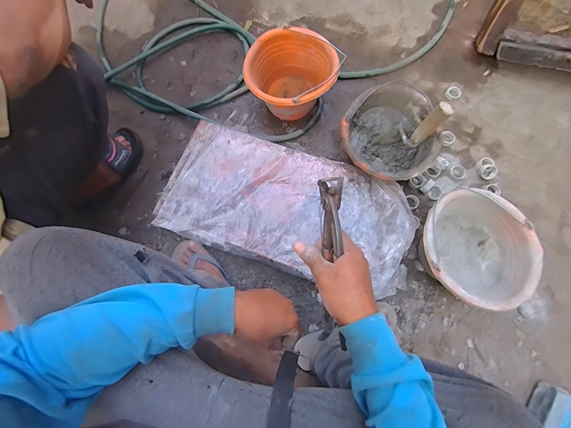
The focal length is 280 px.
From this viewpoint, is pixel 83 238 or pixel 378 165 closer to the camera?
pixel 83 238

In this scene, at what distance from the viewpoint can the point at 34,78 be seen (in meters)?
0.39

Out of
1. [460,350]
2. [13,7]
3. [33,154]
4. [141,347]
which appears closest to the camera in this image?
[141,347]

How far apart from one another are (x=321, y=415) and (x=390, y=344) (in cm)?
13.6

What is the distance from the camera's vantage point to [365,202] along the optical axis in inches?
29.50

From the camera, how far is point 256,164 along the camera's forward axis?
787mm

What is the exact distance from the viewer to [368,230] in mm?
727

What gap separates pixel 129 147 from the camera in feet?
2.81

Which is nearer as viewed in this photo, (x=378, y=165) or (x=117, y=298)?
(x=117, y=298)

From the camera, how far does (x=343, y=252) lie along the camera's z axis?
332mm

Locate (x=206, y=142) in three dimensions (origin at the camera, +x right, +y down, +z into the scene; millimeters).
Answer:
(-226, -207, 805)

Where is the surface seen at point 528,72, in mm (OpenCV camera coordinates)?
(797, -465, 916)

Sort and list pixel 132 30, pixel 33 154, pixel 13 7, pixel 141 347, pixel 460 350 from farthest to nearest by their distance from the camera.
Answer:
pixel 132 30 > pixel 460 350 > pixel 33 154 > pixel 13 7 > pixel 141 347

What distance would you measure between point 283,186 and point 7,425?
635mm

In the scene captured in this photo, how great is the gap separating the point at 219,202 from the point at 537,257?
2.445ft

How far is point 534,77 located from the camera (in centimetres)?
90.8

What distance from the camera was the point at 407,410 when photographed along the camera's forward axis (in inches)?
10.42

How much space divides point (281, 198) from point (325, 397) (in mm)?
497

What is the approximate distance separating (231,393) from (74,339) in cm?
19.3

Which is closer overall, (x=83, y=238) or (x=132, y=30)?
(x=83, y=238)

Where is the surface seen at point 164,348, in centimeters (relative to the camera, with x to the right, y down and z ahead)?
(-14.3, 15.8, 33.0)

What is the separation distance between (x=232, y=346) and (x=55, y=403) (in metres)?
0.39

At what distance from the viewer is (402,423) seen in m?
0.26
